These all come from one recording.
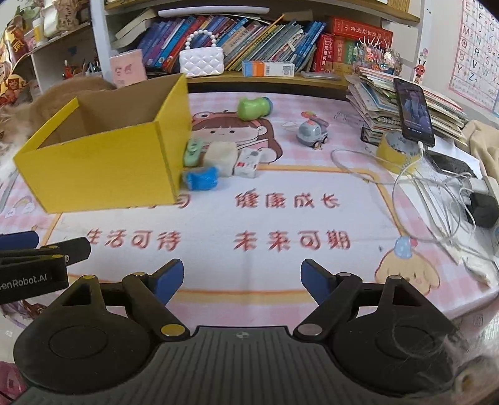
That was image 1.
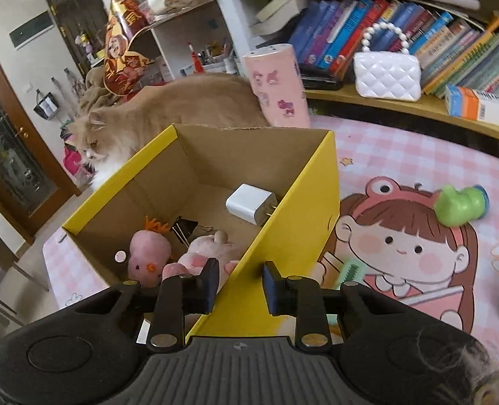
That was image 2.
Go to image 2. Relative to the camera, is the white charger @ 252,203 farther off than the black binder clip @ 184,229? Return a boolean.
False
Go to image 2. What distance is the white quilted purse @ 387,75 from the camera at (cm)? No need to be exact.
Around 36 centimeters.
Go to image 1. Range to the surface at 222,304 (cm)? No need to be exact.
21 centimeters.
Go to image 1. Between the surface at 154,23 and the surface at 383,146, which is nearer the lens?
The closer one is the surface at 383,146.
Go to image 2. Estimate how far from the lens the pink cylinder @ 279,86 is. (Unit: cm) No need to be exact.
Estimated at 39 centimeters.
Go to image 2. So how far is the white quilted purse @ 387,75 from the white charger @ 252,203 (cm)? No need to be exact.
Roughly 34 centimeters in a straight line.
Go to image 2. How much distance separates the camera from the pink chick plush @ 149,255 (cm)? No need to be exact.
25 centimeters.
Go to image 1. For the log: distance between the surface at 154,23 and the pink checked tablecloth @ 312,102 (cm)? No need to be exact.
About 54 centimeters.
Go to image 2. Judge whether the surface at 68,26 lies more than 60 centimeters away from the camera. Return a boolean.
True
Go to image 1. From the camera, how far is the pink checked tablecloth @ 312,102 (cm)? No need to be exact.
Roughly 54 centimeters.
